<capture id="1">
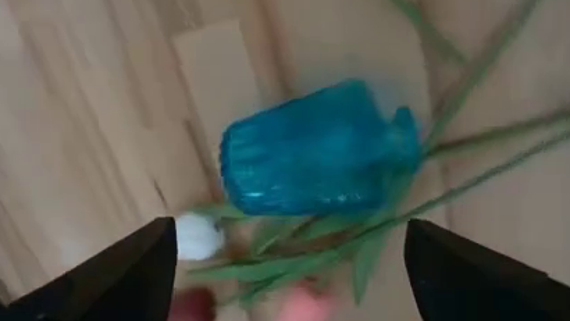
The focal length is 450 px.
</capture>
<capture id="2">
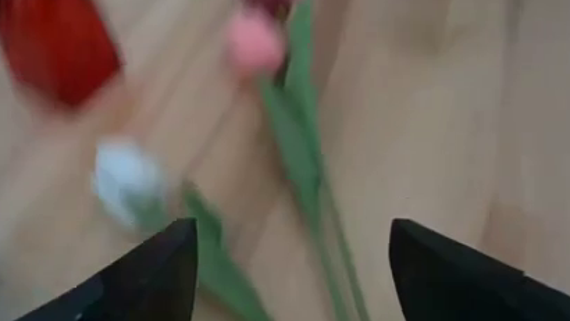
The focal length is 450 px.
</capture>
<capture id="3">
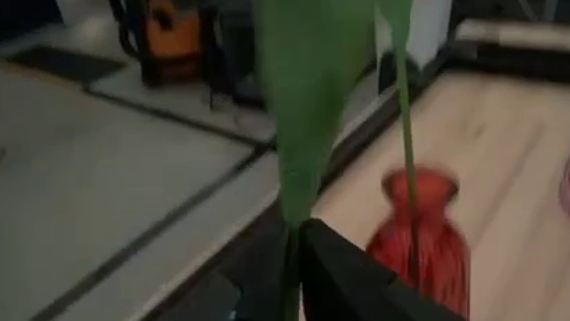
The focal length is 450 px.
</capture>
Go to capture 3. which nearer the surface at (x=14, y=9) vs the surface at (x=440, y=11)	the surface at (x=440, y=11)
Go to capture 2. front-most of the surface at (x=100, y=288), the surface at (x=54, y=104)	the surface at (x=100, y=288)
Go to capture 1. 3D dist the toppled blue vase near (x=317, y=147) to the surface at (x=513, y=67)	4.4 inches
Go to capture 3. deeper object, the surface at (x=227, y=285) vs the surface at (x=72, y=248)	the surface at (x=72, y=248)
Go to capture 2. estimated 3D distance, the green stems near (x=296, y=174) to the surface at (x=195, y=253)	6.2 inches
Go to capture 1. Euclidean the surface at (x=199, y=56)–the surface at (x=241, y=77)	1.1 inches
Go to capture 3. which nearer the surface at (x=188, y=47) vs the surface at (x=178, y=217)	the surface at (x=178, y=217)
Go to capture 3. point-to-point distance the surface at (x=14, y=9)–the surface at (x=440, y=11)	145.1 inches
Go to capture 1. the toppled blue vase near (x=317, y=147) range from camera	9.2 inches
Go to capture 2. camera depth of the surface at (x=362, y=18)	13.3 inches
